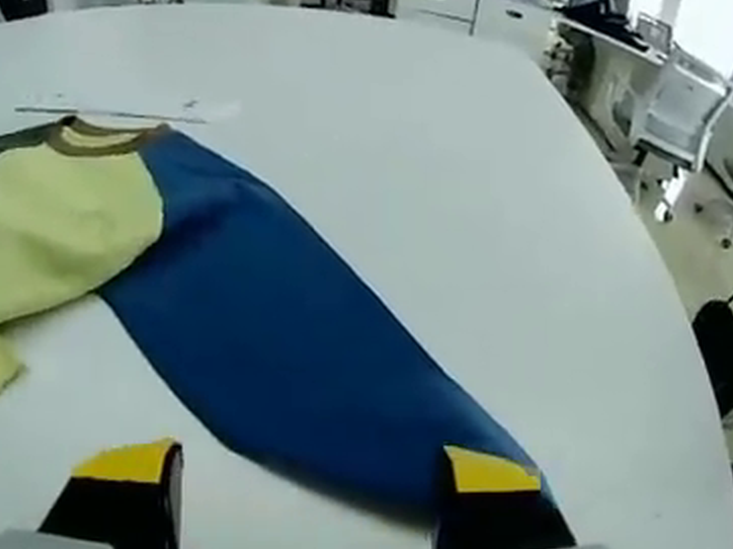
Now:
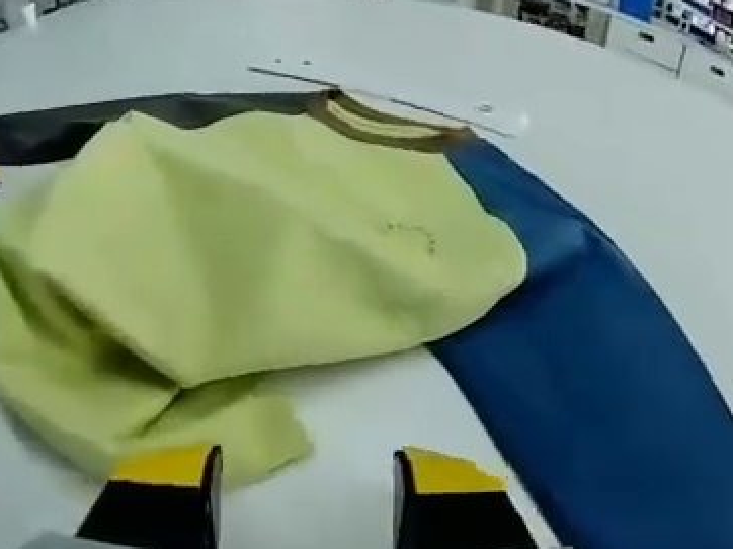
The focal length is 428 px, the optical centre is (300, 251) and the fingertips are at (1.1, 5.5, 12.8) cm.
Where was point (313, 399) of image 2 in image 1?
[26, 337]
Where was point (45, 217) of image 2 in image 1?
out of view
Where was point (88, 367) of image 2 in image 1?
out of view
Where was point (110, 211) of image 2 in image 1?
out of view
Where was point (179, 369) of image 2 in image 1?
out of view
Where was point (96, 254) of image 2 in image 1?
out of view
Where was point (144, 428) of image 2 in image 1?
out of view
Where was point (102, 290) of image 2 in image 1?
out of view
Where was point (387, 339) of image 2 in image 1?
[64, 291]
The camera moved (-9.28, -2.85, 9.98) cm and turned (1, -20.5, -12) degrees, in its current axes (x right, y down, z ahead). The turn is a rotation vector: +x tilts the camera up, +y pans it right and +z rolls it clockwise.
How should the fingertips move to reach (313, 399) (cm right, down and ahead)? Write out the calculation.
In image 1: (26, 337)
Lens distortion: too large to triangulate
Depth ≈ 15.8 cm
Right of the camera ≈ 0.5 cm
Down from the camera ≈ 5.7 cm
Offset = (right, down, depth) - fingertips = (0.5, 5.7, 15.8) - (1.1, 5.5, 12.8) = (-0.6, 0.2, 3.0) cm
If I closed now, would that point be between the fingertips? no
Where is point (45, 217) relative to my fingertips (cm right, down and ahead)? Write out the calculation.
In image 1: out of view, so can't triangulate
Depth ≈ 15.0 cm
Right of the camera ≈ -10.3 cm
Down from the camera ≈ -1.4 cm
Offset = (right, down, depth) - fingertips = (-10.3, -1.4, 15.0) - (1.1, 5.5, 12.8) = (-11.4, -6.9, 2.2) cm
If I closed now, would that point be between the fingertips? no
